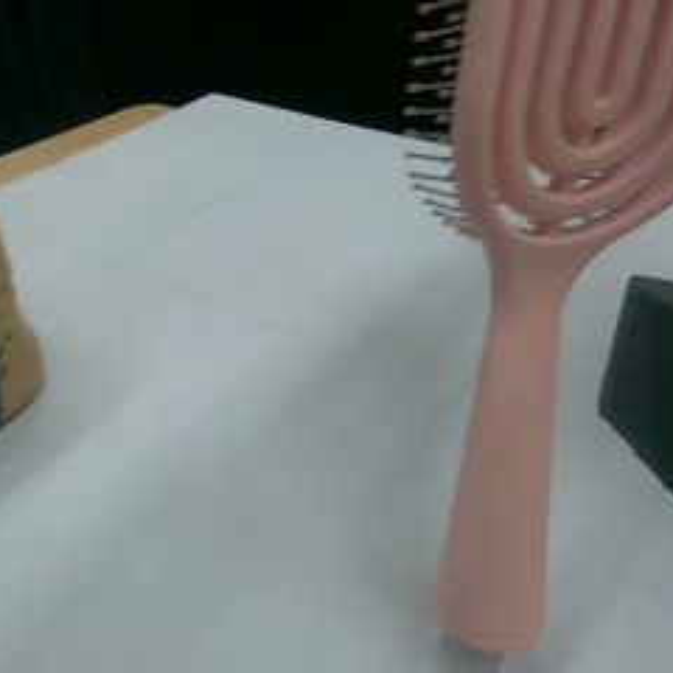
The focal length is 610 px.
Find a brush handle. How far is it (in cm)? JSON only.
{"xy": [489, 595], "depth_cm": 15.9}
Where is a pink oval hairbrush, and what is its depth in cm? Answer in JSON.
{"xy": [609, 85], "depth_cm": 12.1}
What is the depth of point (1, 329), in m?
0.232
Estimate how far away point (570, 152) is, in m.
0.123
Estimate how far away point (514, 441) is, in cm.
15.3
